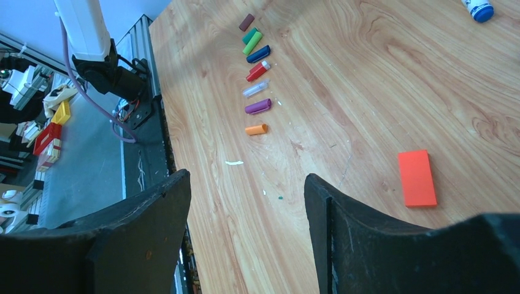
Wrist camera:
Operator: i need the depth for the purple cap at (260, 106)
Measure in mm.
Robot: 375 mm
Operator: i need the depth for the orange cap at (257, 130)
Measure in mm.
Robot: 365 mm
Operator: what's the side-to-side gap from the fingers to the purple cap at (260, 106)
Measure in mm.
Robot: 10 mm right
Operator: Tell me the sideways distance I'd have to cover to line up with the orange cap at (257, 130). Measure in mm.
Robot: 5 mm right
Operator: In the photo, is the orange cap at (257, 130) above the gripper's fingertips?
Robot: yes
